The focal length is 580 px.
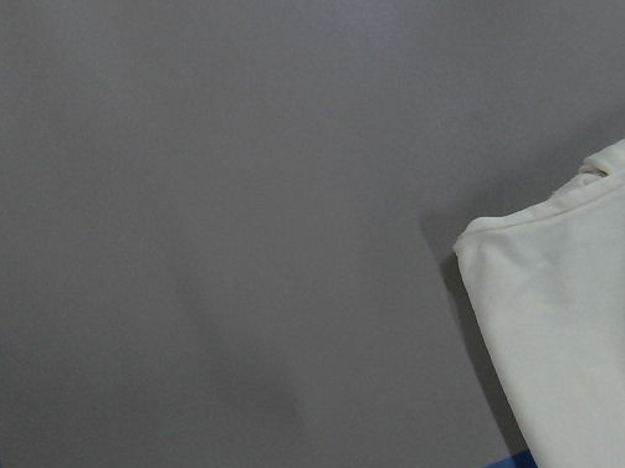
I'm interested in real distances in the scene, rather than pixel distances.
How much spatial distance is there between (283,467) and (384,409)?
0.151 ft

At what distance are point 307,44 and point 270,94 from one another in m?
0.033

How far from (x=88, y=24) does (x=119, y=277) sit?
4.92 inches

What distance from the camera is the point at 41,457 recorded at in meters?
0.231

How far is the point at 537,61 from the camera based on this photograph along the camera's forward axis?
0.282 metres

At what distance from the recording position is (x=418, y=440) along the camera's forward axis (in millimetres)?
235

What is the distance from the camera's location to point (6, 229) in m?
0.253

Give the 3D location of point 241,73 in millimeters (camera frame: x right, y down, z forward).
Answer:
(-34, -76, 275)

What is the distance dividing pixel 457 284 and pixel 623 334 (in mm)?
75

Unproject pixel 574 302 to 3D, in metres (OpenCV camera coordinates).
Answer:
(0.116, 0.030, 0.251)

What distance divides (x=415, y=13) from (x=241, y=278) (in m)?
0.158

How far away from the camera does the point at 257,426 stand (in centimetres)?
23.4

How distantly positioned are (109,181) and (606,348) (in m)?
0.229

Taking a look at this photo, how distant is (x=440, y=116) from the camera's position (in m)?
0.273

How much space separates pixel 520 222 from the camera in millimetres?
258

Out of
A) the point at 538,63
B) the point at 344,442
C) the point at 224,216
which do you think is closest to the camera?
the point at 344,442

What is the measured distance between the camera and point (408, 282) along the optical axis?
252mm

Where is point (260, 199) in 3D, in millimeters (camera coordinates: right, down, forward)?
(-23, -16, 260)

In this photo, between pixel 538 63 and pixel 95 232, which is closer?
pixel 95 232

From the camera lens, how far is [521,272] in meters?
0.253

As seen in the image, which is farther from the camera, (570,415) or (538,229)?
(538,229)

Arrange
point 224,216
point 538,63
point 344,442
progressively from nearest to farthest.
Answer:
point 344,442
point 224,216
point 538,63
